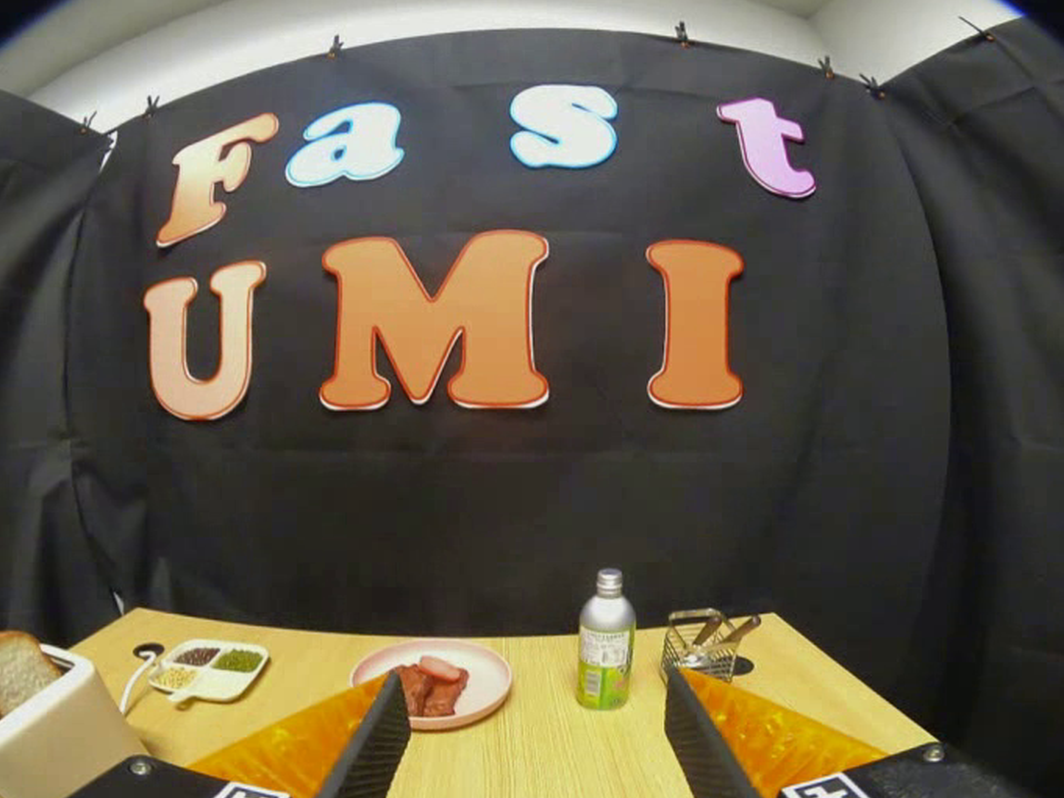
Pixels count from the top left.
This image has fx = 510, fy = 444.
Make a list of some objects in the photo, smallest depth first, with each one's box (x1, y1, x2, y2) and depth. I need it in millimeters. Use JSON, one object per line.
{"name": "green and white bottle", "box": [578, 568, 636, 711], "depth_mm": 524}
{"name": "white divided sauce tray", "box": [147, 639, 269, 701], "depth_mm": 534}
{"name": "metal wire basket", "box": [661, 607, 759, 681], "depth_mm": 574}
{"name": "pink round plate", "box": [350, 639, 512, 731], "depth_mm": 605}
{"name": "orange letter", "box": [156, 112, 278, 248], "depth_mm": 728}
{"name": "orange letter", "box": [319, 231, 548, 411], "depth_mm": 756}
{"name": "orange letter", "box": [647, 240, 744, 409], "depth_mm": 770}
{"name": "orange letter", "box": [144, 261, 267, 420], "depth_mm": 824}

